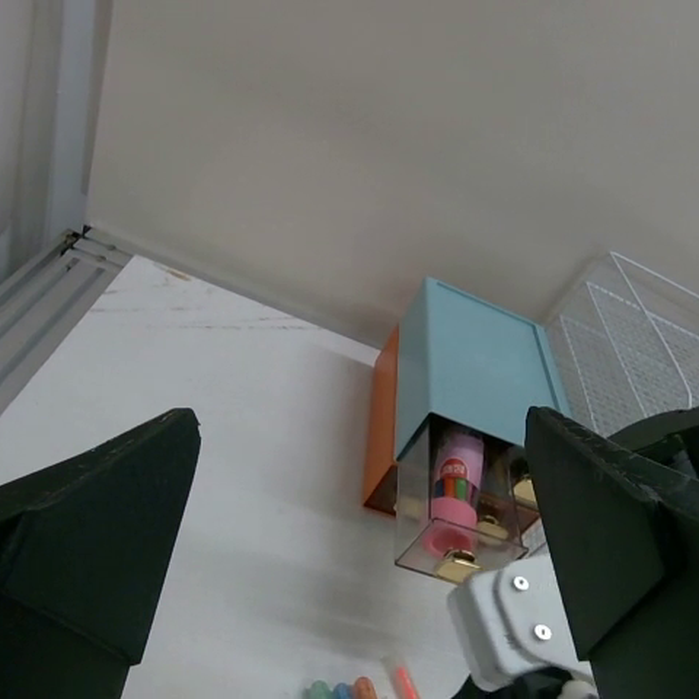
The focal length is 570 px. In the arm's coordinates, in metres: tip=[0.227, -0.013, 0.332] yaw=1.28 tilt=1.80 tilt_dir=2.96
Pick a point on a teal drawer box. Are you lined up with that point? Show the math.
Teal drawer box: pixel (478, 364)
Going straight down, the gripper lands: below the image
Error right in the image ≈ 0.194 m
Error up in the image ≈ 0.337 m
Image right, in the arm's axes = (cos(yaw), sin(yaw)) = (cos(1.28), sin(1.28)) = (0.287, 0.958)
Image up, in the arm's axes = (-sin(yaw), cos(yaw)) = (-0.958, 0.287)
Move = error right × image right + error up × image up = 0.194 × (0.287, 0.958) + 0.337 × (-0.958, 0.287) = (-0.267, 0.283) m
Goal = tip + move = (0.227, -0.013) + (-0.267, 0.283) = (-0.040, 0.270) m
Length of the move = √((-0.267)² + 0.283²) = 0.389 m
Lined up (within 0.02 m)? 0.389 ≥ 0.02, so no
